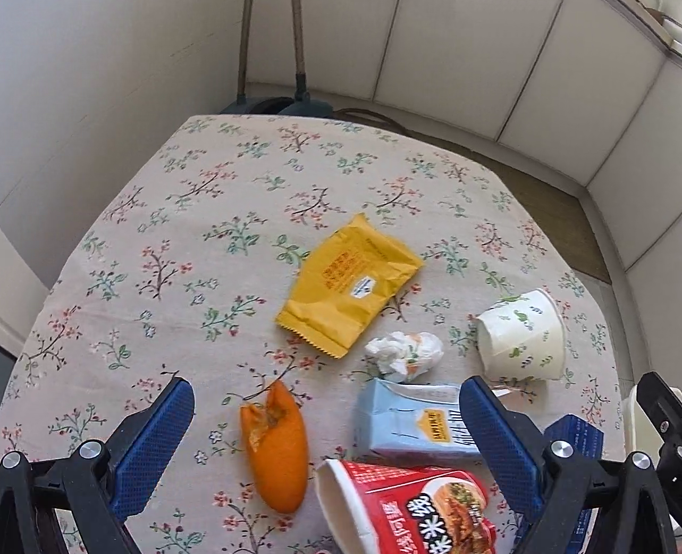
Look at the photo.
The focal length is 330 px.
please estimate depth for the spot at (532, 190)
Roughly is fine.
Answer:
0.92 metres
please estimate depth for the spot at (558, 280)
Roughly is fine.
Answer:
0.35 metres
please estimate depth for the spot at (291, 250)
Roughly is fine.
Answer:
0.28 metres
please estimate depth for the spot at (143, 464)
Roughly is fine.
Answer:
0.06 metres
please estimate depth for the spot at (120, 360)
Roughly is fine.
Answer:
0.20 metres
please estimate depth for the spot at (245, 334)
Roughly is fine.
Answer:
0.23 metres
